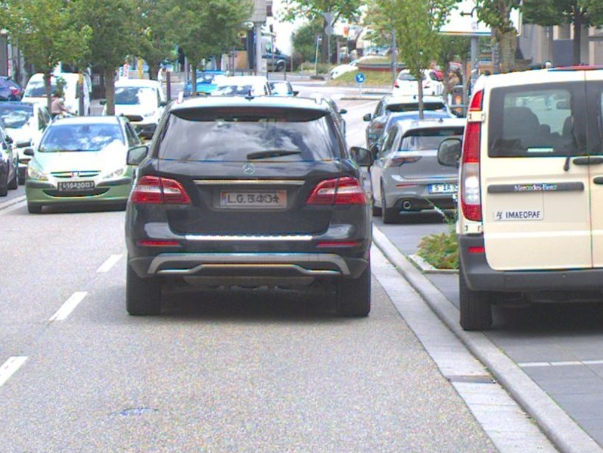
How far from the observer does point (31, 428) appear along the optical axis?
1319 centimetres

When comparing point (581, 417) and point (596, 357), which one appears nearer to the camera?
point (581, 417)

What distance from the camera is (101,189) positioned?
41687 mm

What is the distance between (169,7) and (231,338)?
55.1 m

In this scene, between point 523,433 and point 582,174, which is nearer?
point 523,433

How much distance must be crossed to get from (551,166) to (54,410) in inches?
201

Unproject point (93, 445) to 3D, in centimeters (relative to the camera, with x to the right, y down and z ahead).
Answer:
(-100, 105, 1247)

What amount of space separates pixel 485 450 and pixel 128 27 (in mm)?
58257

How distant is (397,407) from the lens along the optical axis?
1417cm

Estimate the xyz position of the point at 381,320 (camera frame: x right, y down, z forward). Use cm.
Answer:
(62, 72, 2002)

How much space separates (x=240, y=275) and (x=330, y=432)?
20.6ft

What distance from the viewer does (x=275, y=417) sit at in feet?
45.2

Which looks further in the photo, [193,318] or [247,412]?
[193,318]

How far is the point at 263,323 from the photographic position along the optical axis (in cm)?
1961

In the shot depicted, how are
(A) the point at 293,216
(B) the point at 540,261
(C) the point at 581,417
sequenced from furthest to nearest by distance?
(A) the point at 293,216, (B) the point at 540,261, (C) the point at 581,417

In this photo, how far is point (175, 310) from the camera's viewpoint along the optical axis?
19912mm

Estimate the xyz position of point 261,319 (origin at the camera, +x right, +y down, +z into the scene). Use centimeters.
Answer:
(-31, 71, 2004)

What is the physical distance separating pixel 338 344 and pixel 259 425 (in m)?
4.75

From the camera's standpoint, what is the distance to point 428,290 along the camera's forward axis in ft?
76.4

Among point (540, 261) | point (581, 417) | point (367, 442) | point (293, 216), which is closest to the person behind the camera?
point (367, 442)

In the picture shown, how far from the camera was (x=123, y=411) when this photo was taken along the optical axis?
1396 centimetres

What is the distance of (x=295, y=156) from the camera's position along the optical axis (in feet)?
63.1

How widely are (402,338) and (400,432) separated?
17.3 ft
